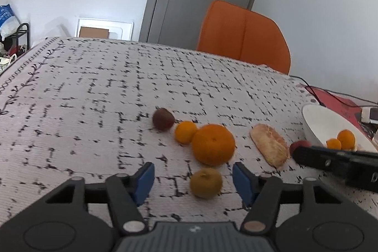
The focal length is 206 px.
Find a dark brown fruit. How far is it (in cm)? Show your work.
Pixel: (162, 118)
Endpoints: (152, 113), (171, 127)
Apparent size = √((171 - 152)² + (127 - 113)²) = 24 px
Real size ≈ 2.5 cm
Distance = focal length × real size / apparent size = 206 × 2.5 / 24 = 21.5 cm
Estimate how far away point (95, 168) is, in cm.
15.9
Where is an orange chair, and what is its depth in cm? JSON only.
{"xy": [244, 35], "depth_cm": 80.7}
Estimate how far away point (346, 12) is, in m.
0.760
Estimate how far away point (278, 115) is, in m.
0.344
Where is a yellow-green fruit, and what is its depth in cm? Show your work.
Pixel: (206, 183)
Endpoints: (189, 183), (222, 183)
Apparent size = 222 - 189 = 33 px
Real size ≈ 2.8 cm
Distance = focal length × real size / apparent size = 206 × 2.8 / 33 = 17.5 cm
